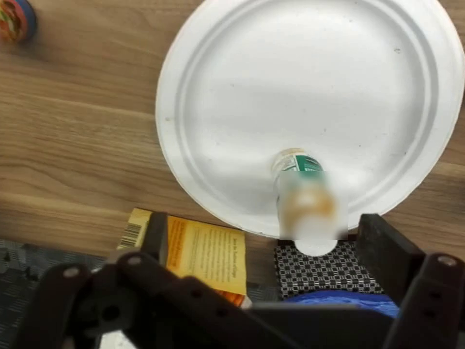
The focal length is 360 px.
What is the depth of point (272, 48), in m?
0.258
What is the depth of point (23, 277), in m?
0.588
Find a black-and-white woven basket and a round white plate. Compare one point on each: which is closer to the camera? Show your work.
Black-and-white woven basket: pixel (320, 274), depth: about 29.7 cm
Round white plate: pixel (302, 72), depth: about 26.5 cm
Comparison: 26.5 < 29.7
Closer: round white plate
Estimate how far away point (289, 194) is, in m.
0.243
